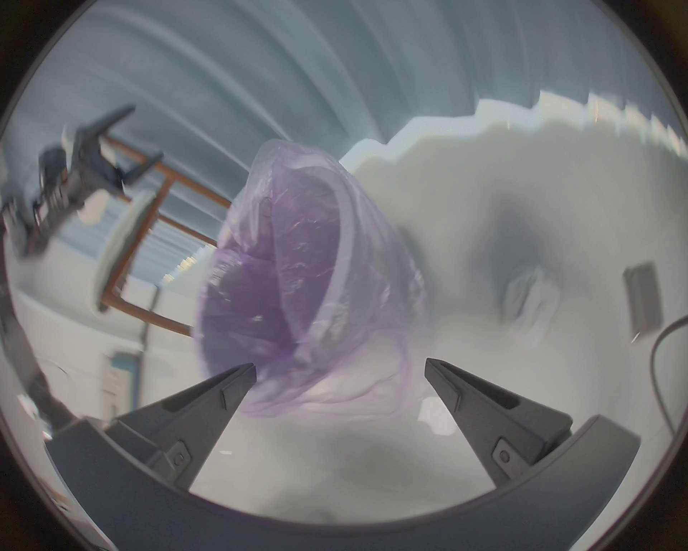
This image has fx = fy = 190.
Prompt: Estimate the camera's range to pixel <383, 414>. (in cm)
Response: About 24.8 cm from the camera.

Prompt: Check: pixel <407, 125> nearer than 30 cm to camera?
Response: no

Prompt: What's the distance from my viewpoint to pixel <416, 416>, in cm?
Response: About 22.3 cm from the camera.

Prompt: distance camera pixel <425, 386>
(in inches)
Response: Its depth is about 9.4 in.

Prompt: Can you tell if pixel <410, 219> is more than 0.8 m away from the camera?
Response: no

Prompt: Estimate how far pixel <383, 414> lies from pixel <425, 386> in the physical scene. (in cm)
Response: That's roughly 8.2 cm.

